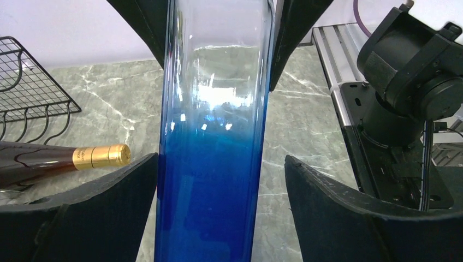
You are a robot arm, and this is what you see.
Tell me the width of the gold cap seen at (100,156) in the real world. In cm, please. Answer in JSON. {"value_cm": 2.6}
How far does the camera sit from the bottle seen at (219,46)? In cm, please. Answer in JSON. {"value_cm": 12.5}
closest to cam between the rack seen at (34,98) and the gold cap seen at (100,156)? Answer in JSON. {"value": "gold cap"}
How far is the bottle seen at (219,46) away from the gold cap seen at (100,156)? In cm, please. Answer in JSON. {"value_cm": 24.3}
